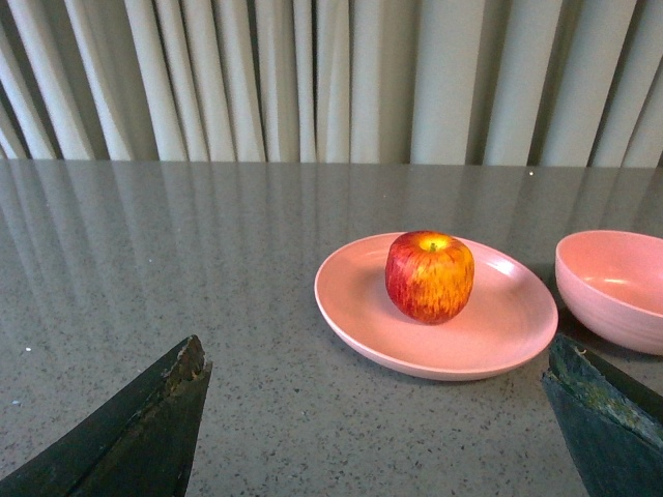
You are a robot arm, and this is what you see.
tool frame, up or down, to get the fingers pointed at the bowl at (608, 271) down
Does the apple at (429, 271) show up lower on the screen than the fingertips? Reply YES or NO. NO
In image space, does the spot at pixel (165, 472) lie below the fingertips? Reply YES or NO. YES
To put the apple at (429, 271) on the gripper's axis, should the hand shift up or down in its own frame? down
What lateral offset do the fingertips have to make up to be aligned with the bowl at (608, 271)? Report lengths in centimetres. 24.9 right
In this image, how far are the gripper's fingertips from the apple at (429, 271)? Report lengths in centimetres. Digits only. 21.3
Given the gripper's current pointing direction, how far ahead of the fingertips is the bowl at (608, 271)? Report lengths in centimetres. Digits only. 24.3
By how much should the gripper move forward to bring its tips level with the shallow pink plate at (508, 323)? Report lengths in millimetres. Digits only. 185
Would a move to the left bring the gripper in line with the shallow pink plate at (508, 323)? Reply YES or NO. NO
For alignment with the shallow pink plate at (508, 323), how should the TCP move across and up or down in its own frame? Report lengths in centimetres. 13.6 right and 14.8 down
